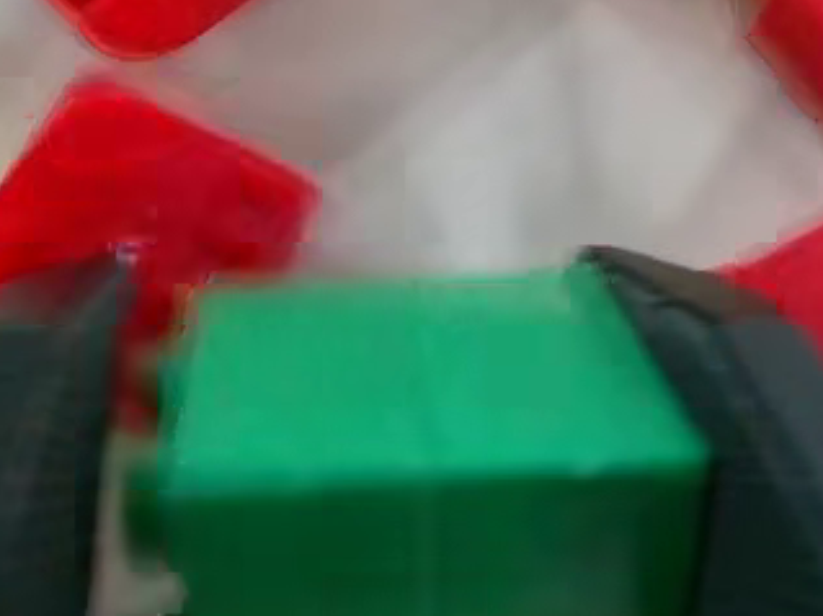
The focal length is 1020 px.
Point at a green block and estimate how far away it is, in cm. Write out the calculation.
Position in the image: (416, 498)
Edges: (161, 553), (696, 524)
Apparent size = sqrt((696 - 161)^2 + (553 - 524)^2) = 536 px
Physical size: about 3.9 cm
Depth = focal length * physical size / apparent size = 1020 * 3.9 / 536 = 7.4 cm
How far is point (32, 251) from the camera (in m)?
0.102
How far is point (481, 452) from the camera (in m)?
0.073
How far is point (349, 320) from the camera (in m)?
0.089
